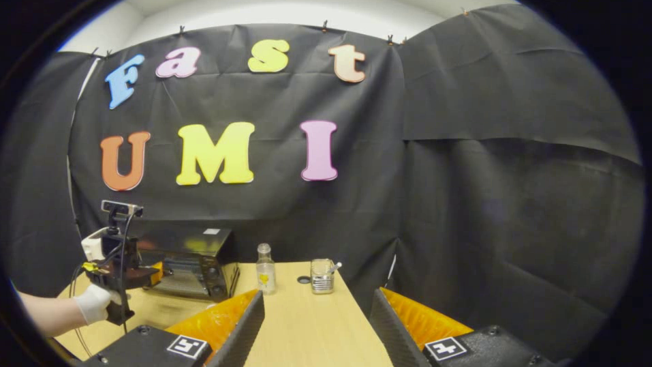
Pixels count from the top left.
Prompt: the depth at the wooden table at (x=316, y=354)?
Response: 36.0 cm.

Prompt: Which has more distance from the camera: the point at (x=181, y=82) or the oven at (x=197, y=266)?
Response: The point at (x=181, y=82).

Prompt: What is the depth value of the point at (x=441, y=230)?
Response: 80.3 cm.

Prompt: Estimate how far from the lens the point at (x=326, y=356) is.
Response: 35.4 cm.

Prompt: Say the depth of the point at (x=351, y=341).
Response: 41.2 cm.

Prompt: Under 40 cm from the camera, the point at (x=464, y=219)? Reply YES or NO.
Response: NO.

